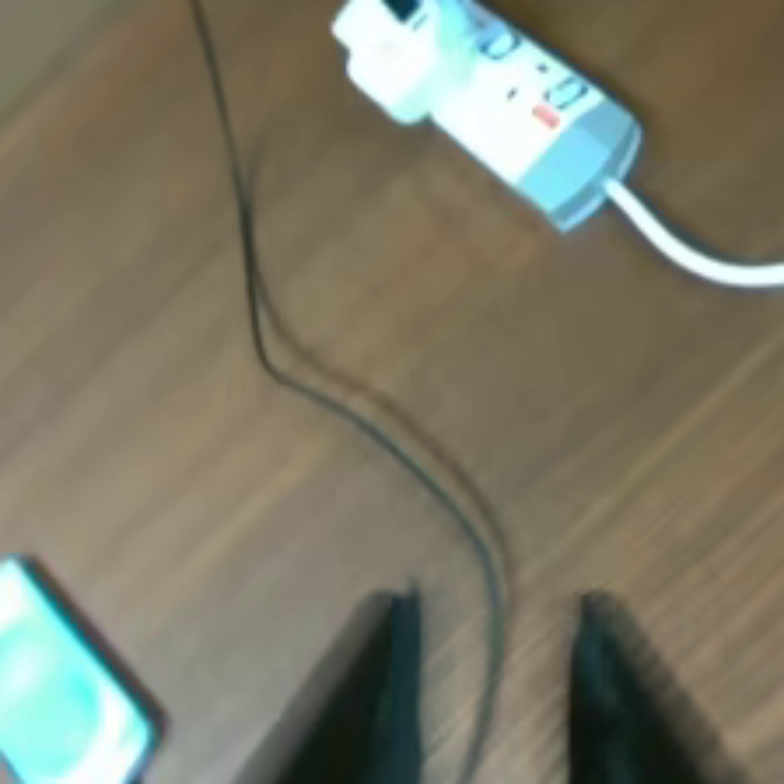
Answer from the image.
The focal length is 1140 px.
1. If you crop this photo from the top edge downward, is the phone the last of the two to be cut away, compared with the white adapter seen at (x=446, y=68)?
yes
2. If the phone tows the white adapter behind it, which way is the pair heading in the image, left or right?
left
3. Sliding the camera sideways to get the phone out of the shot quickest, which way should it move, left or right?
right
